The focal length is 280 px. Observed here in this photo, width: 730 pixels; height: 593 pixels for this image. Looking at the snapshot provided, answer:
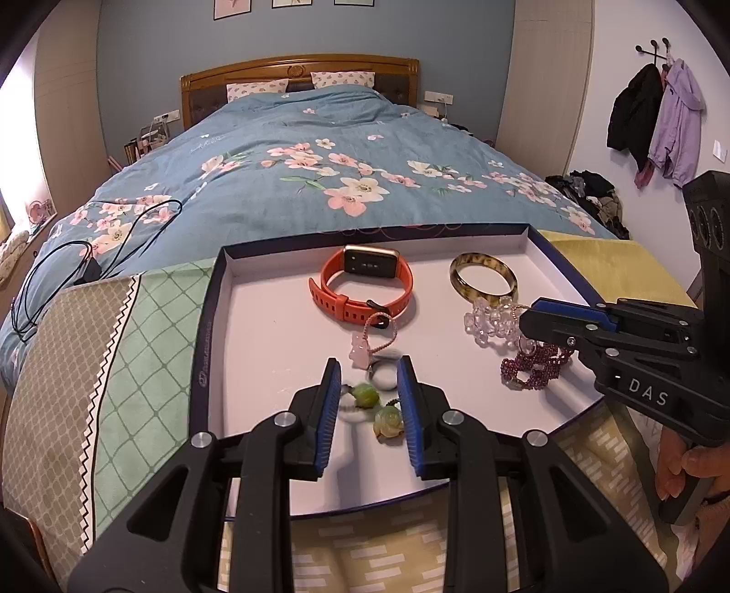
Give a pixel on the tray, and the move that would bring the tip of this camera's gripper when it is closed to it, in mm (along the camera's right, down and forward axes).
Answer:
(215, 319), offset (-99, -18, 33)

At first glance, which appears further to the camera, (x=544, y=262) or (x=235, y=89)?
(x=235, y=89)

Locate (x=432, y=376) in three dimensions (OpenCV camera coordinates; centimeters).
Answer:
(3.9, 5.0, 16.3)

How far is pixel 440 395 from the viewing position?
9.2 cm

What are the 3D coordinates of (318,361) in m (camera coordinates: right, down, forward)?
(-0.030, 0.041, 0.166)

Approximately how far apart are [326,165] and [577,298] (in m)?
0.533

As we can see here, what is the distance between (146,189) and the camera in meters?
0.639

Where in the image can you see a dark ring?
(383,372)

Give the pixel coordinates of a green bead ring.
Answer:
[365, 395]

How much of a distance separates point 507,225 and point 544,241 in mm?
44

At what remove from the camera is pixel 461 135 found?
1082 millimetres

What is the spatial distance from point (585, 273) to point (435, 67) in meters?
2.280

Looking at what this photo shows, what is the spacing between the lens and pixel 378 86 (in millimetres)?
1605

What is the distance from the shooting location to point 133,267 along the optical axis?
1.089 feet

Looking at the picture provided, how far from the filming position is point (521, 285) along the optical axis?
23.1 cm

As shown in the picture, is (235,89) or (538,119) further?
(538,119)

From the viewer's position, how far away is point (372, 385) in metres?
0.155

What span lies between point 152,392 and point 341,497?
0.133m

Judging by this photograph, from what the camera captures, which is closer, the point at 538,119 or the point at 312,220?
the point at 312,220

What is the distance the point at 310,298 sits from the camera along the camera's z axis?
0.666 feet
